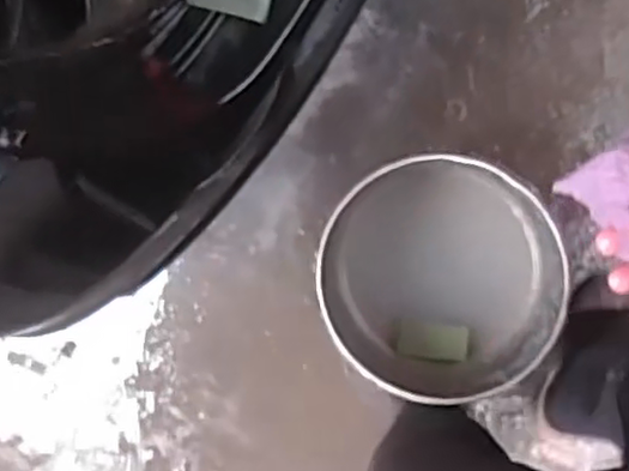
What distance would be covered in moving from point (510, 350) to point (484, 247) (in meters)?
0.148

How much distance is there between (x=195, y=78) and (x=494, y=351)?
0.653 metres

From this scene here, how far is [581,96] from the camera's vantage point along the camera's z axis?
126.0 cm

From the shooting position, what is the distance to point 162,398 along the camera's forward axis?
53.53 inches

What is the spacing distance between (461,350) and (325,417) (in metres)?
0.320

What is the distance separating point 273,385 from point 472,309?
40.1cm

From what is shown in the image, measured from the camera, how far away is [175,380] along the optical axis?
1.360 meters

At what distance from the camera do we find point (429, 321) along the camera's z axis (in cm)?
115.0

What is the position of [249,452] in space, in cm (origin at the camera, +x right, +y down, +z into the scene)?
(-11.1, 36.7, 137.1)

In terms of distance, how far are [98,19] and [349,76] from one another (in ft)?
2.270

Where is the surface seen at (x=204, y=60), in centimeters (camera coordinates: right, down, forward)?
(-9.4, -14.9, 67.0)

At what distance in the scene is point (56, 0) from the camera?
2.503 feet

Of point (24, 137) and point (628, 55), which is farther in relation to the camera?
point (628, 55)

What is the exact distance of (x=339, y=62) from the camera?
129.8 centimetres

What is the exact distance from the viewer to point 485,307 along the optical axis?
1.131m

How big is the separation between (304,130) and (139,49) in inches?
26.94

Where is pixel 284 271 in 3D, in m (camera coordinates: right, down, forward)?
(-0.051, 0.059, 1.343)

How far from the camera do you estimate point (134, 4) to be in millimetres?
653

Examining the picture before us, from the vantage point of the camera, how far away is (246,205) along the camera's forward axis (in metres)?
1.336
